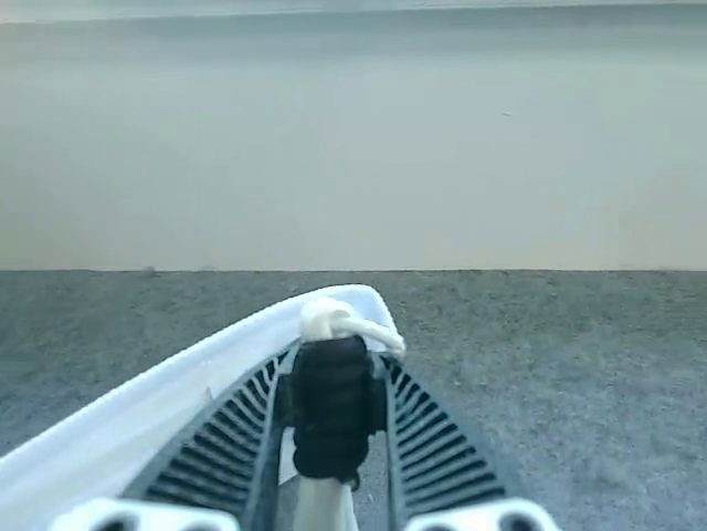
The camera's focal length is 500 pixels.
the pale wall at (x=354, y=145) distance from point (x=689, y=352)	12 in
point (x=689, y=352) depth estimate	15 in
depth to the pale wall at (x=354, y=145)	18 in
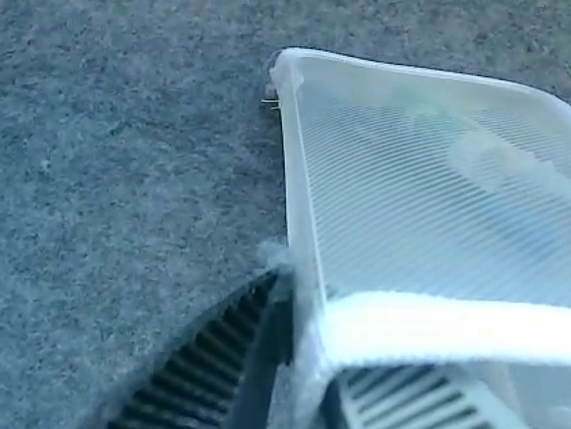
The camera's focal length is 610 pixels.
point (x=198, y=106) distance from point (x=373, y=416)	9 in
point (x=61, y=213) depth estimate	11 in
depth to point (x=373, y=416)	3 in
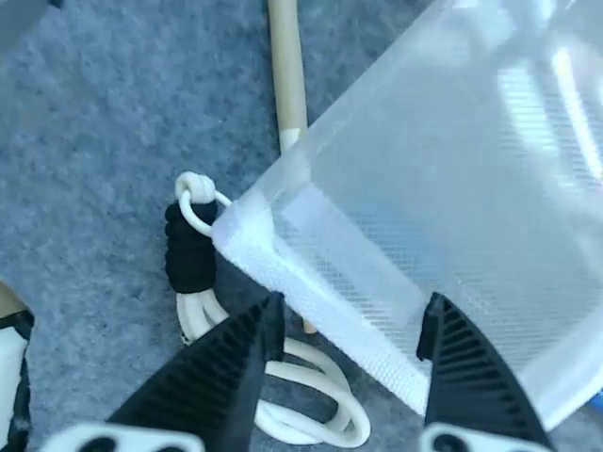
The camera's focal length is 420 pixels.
the black toggle at (x=191, y=250) distance from point (x=469, y=225)	4 in
point (x=52, y=199) depth estimate	7 in
depth to the black toggle at (x=191, y=250)	6 in
